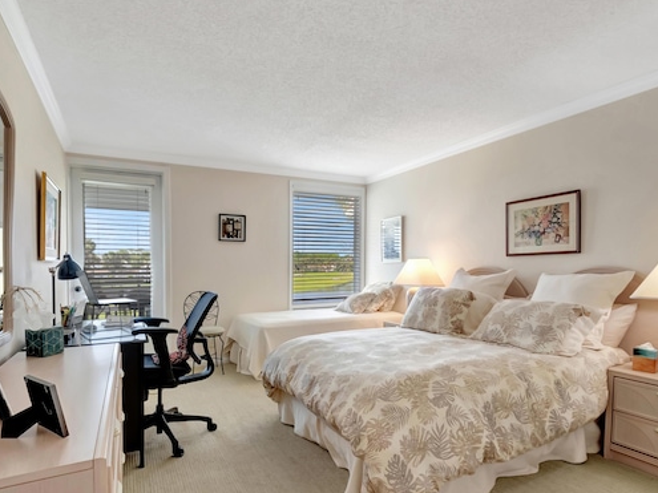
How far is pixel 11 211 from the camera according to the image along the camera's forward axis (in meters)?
1.93

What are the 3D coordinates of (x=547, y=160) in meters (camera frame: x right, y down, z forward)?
(1.91, -0.76, 3.57)

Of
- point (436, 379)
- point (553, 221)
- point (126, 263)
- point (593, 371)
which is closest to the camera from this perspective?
point (436, 379)

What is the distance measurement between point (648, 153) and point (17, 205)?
160 inches

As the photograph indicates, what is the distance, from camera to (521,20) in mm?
2180

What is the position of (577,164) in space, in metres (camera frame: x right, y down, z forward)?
(2.04, -0.67, 3.34)

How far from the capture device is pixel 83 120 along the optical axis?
11.9ft

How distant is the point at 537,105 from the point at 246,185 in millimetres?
3396

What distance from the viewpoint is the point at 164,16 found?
2.12m

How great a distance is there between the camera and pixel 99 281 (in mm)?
4557

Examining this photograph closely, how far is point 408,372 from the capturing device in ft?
7.24

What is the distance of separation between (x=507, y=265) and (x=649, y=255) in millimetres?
1151

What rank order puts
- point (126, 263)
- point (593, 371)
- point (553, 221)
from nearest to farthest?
1. point (593, 371)
2. point (553, 221)
3. point (126, 263)

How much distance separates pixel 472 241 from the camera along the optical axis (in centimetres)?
426

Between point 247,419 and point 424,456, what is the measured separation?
5.80 ft

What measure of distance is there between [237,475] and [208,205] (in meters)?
3.39

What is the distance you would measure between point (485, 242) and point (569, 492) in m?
2.38

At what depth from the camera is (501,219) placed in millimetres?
3951

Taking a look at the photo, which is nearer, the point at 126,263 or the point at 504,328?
the point at 504,328

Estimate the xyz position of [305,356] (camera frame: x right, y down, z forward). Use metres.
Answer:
(-0.17, 0.76, 2.75)

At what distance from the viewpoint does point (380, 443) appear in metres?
1.86

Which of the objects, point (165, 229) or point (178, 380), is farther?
point (165, 229)
